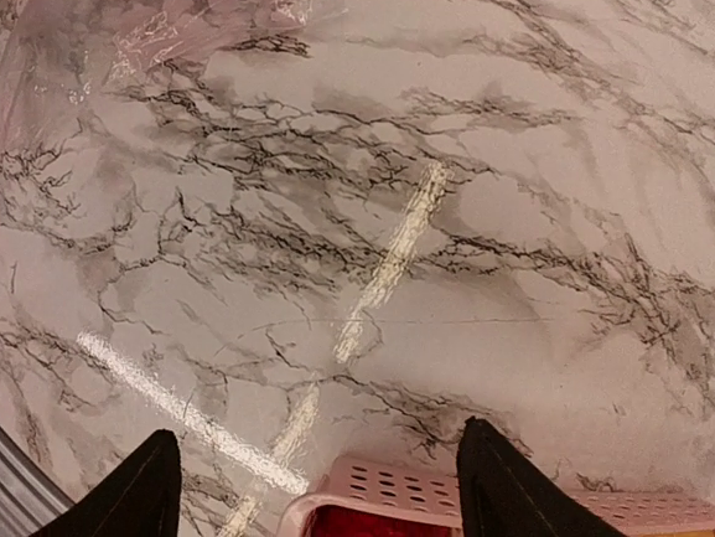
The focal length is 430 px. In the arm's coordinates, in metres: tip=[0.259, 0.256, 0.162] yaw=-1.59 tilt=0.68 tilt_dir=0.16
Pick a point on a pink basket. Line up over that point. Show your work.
Pink basket: at (408, 494)
Where the gripper would land: (351, 378)
Offset right in the picture ≈ 0.030 m
Offset up in the picture ≈ -0.054 m
Picture right, in the arm's axes = (cos(yaw), sin(yaw)) = (cos(-1.59), sin(-1.59)) = (-0.019, -1.000)
Picture up, in the arm's axes = (-sin(yaw), cos(yaw)) = (1.000, -0.019)
Move = offset right * picture right + offset up * picture up = 0.030 * (-0.019, -1.000) + (-0.054) * (1.000, -0.019) = (-0.055, -0.029) m
Target = tip + move = (0.259, 0.256) + (-0.055, -0.029) = (0.204, 0.227) m
Distance to move = sqrt((-0.055)^2 + (-0.029)^2) = 0.062 m
Lined up already (within 0.02 m)? 0.062 >= 0.02, so no
